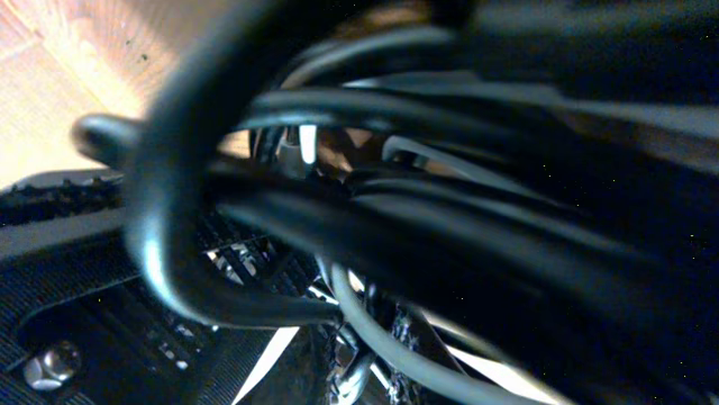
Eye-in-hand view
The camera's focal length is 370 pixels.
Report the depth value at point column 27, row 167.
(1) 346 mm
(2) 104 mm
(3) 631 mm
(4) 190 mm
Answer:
(3) 631 mm
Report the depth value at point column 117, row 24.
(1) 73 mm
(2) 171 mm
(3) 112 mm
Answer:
(2) 171 mm
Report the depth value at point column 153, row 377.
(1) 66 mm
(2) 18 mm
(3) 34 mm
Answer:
(1) 66 mm
